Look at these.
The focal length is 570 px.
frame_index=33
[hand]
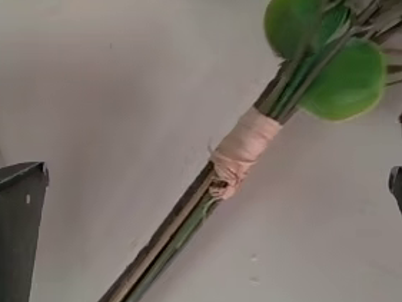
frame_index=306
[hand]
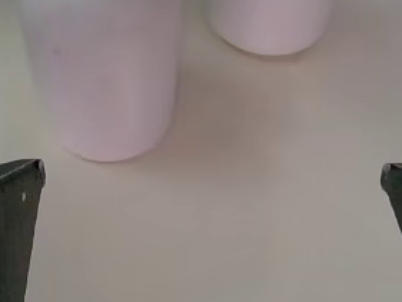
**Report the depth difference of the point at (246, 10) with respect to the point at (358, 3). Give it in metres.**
-0.077 m

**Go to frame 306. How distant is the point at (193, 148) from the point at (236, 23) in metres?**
0.085 m

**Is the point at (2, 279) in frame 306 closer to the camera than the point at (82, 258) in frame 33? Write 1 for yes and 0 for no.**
1

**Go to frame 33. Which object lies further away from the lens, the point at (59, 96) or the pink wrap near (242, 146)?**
the point at (59, 96)

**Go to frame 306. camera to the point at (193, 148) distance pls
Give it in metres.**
0.334 m

